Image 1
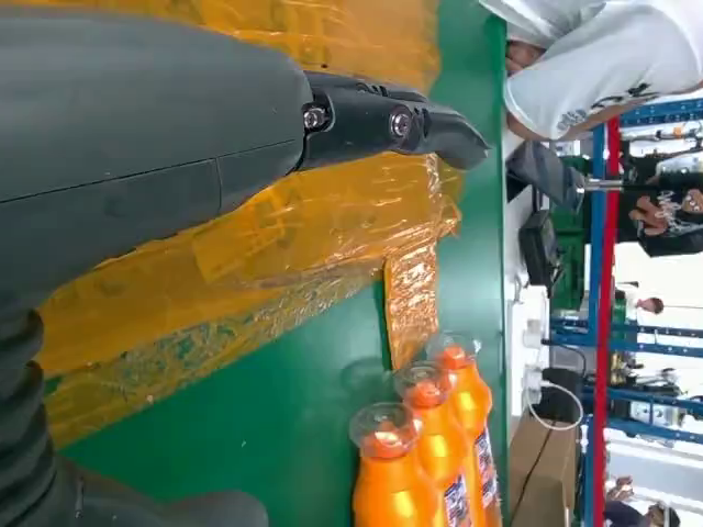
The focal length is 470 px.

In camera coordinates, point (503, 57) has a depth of 79 centimeters.
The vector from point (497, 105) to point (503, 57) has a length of 10 centimeters.
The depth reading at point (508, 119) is 83 centimeters.
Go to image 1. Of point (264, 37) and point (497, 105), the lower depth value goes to point (264, 37).
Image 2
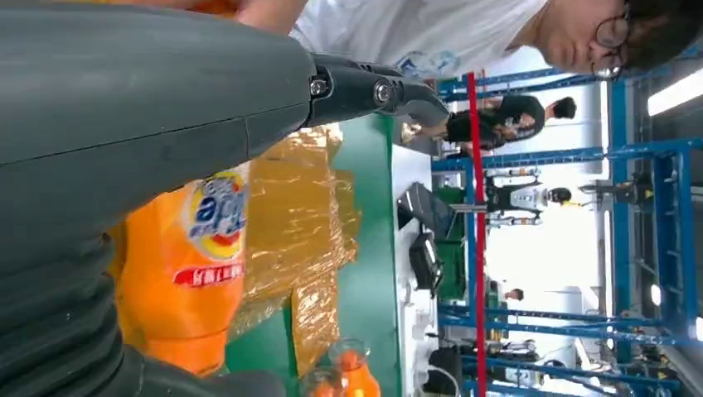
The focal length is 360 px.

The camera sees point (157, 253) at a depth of 20 centimeters.
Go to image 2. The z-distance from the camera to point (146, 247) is 20 centimeters.
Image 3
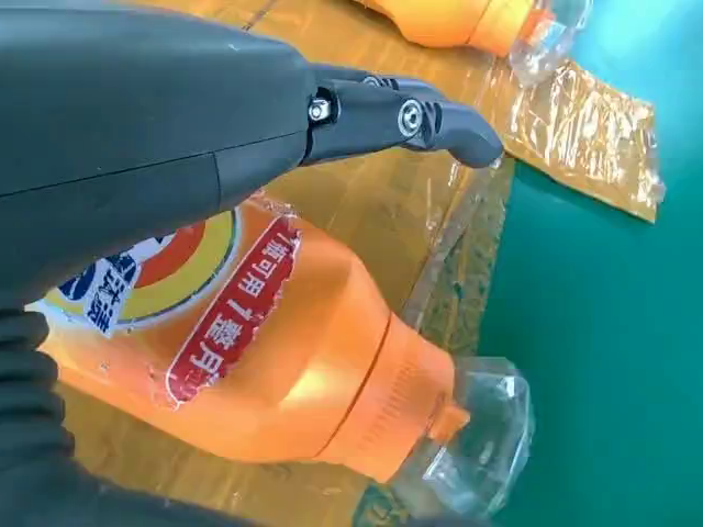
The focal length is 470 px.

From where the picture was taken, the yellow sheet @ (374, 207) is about 23 centimeters away.
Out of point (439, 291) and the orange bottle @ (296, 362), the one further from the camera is point (439, 291).
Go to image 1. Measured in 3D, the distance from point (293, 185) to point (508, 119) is 63 centimeters.
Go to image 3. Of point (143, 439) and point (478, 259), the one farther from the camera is point (478, 259).
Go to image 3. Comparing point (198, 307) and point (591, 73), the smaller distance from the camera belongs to point (198, 307).
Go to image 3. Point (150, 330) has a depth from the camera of 12 centimeters.
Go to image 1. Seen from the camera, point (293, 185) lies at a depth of 32 centimeters.
